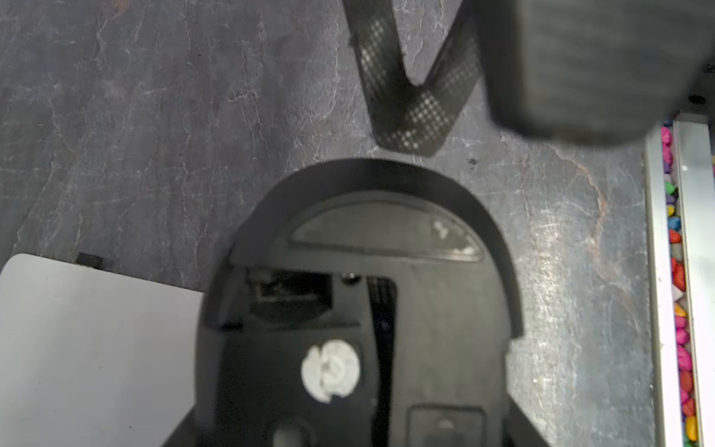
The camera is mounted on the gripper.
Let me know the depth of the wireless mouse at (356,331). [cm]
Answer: 7 cm
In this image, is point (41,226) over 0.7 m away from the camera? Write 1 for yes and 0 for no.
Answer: 0
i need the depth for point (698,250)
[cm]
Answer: 25 cm
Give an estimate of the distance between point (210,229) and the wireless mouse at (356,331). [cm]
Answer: 21 cm
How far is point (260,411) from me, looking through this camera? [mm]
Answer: 70 mm
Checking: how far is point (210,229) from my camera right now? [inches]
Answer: 10 in
